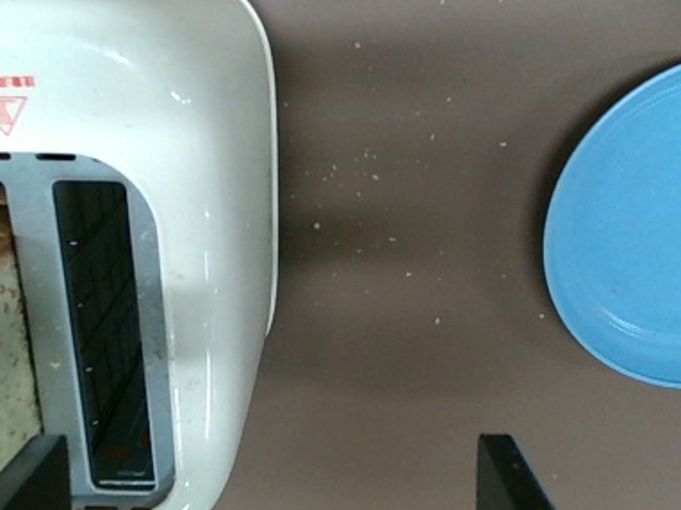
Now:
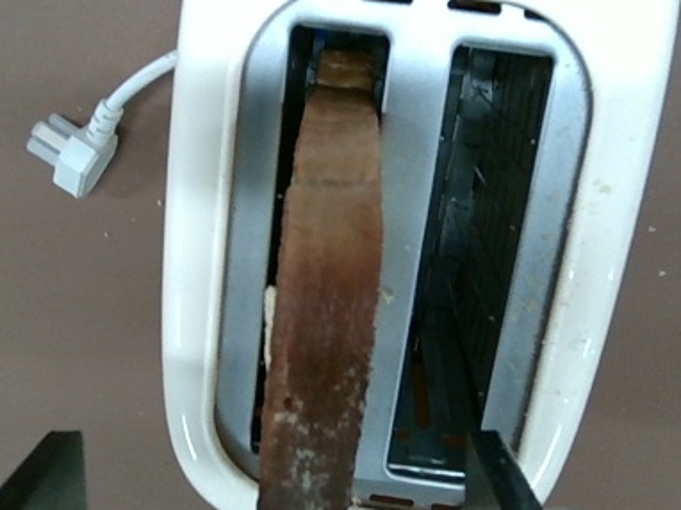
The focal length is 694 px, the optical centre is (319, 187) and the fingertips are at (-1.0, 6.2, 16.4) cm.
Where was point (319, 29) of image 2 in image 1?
out of view
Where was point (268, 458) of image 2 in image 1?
out of view
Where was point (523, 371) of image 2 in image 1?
[166, 407]
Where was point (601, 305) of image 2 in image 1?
[204, 354]
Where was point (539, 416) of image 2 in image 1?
[179, 439]
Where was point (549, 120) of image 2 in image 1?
[133, 230]
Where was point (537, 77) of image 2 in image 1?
[122, 198]
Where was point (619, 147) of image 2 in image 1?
[181, 245]
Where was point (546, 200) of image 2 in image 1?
[146, 287]
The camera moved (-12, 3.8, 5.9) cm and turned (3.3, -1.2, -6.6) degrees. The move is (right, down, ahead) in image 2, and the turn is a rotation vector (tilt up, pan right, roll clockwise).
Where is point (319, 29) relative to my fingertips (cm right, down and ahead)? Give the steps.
Match in image 1: out of view, so can't triangulate
Depth by eye ≈ 18.9 cm
Right of the camera = (x - centre x) × depth / focal length = (319 - 319) × 18.9 / 694 = 0.0 cm
Down from the camera = (y - centre y) × depth / focal length = (29 - 187) × 18.9 / 694 = -4.3 cm
From the fingertips = (right, down, depth) - fingertips = (0.0, -4.3, 18.9) - (-1.0, 6.2, 16.4) = (1.0, -10.5, 2.5) cm
Would closing now pinch that exact spot? no
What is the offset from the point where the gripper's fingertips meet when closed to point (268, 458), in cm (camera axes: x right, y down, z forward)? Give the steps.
Match in image 1: out of view, so can't triangulate
Depth by eye ≈ 12.8 cm
Right of the camera = (x - centre x) × depth / focal length = (268 - 319) × 12.8 / 694 = -0.9 cm
Down from the camera = (y - centre y) × depth / focal length = (458 - 187) × 12.8 / 694 = 5.0 cm
From the fingertips = (right, down, depth) - fingertips = (-0.9, 5.0, 12.8) - (-1.0, 6.2, 16.4) = (0.1, -1.2, -3.6) cm
Would closing now pinch that exact spot? maybe
